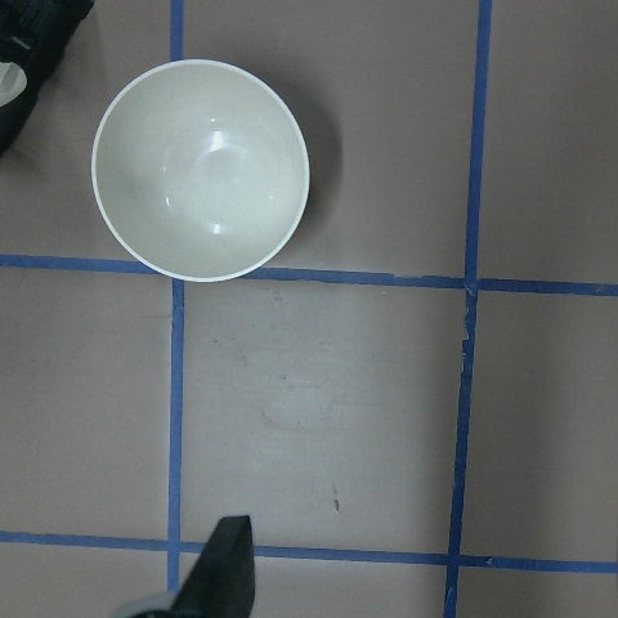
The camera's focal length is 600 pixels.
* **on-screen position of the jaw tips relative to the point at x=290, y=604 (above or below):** Above
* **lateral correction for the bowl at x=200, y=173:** Left
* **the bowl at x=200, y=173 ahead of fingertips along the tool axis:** 31.2 centimeters
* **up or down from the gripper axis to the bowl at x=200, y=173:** Up
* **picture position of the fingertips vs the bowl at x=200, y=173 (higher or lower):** Lower
